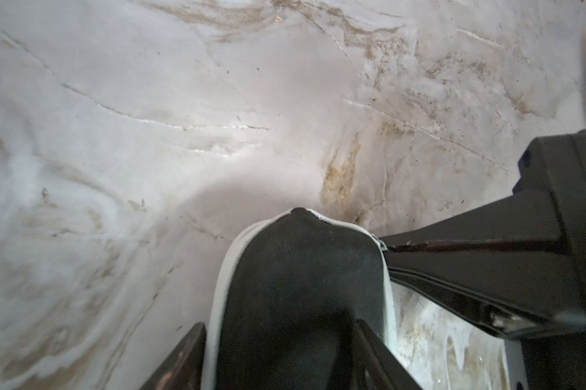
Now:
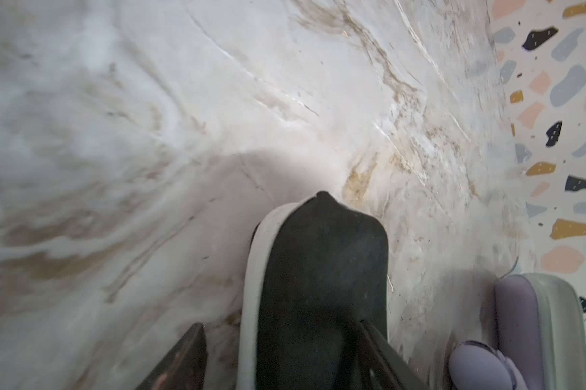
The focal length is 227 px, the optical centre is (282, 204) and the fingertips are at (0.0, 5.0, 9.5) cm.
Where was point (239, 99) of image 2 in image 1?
[172, 158]
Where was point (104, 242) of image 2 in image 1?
[82, 348]
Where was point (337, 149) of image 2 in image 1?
[302, 154]
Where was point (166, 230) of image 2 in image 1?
[134, 317]
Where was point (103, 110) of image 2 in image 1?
[47, 235]
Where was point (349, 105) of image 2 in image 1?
[306, 97]
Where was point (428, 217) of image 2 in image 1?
[453, 174]
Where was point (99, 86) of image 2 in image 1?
[38, 216]
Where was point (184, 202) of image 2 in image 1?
[144, 284]
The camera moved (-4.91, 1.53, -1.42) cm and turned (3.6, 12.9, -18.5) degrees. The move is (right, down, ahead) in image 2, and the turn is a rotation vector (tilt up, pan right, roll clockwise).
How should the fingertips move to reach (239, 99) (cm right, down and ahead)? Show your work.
Match in image 1: (172, 158)
Lens distortion: small
With the camera's turn undone = (172, 158) rotated by (-3.6, -12.9, 18.5) degrees = (126, 122)
Disparity in x = 126 - 239 = -113 px
Pixels from centre = 126 - 282 = -156 px
Depth = (focal length × move right - pixels from centre × move ahead) / disparity = (227 × (-4.91) - (-156) × (-1.42)) / (-113) = (-1114.57 - 221.52) / (-113) = -1336.09 / (-113) = 11.8 cm
Right of the camera ≈ -2.2 cm
Down from the camera ≈ -5.2 cm
From the fingertips = (right, down, depth) - fingertips = (-2.2, -5.2, 11.8) - (0.0, 5.0, 9.5) = (-2.2, -10.2, 2.3) cm
Between the fingers? no
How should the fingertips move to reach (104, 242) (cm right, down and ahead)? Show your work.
Match in image 1: (82, 348)
Lens distortion: small
With the camera's turn undone = (82, 348) rotated by (-3.6, -12.9, 18.5) degrees = (-104, 311)
Disparity in x = -104 - 104 = -208 px
Pixels from centre = -104 - 282 = -386 px
Depth = (focal length × move right - pixels from centre × move ahead) / disparity = (227 × (-4.91) - (-386) × (-1.42)) / (-208) = (-1114.57 - 548.12) / (-208) = -1662.69 / (-208) = 8.0 cm
Right of the camera = (x - centre x) × depth / focal length = (104 - 282) × 8.0 / 227 = -6.3 cm
Down from the camera = (y - centre y) × depth / focal length = (242 - 204) × 8.0 / 227 = 1.3 cm
From the fingertips = (right, down, depth) - fingertips = (-6.3, 1.3, 8.0) - (0.0, 5.0, 9.5) = (-6.3, -3.7, -1.5) cm
Between the fingers? no
